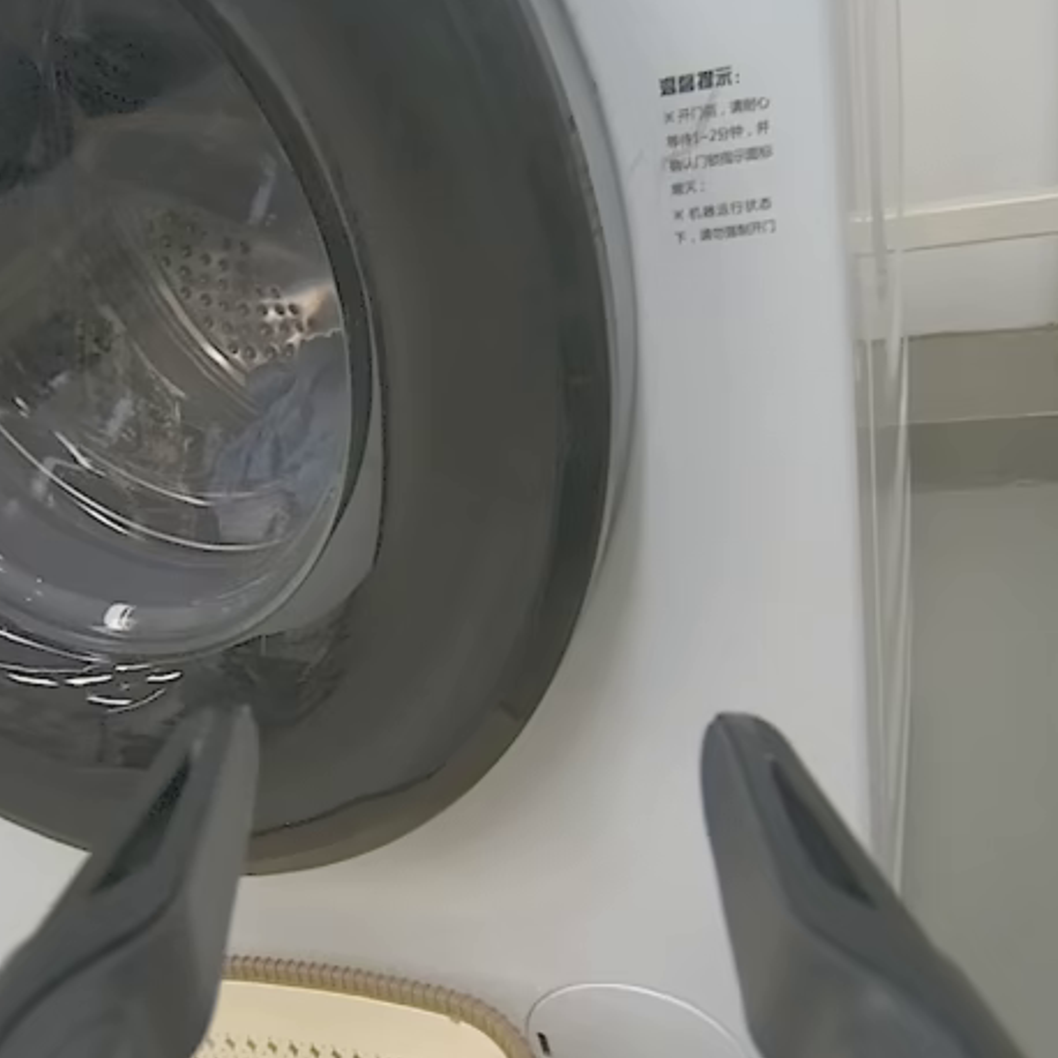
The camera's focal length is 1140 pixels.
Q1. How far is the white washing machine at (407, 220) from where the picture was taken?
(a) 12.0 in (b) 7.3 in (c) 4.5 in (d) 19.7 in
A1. a

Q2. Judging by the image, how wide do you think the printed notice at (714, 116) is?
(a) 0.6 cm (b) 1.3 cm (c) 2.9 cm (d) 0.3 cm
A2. c

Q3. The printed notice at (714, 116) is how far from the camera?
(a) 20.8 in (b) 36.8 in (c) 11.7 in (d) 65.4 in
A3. c

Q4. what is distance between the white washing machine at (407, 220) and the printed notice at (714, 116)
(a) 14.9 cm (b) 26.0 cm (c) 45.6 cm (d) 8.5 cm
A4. d

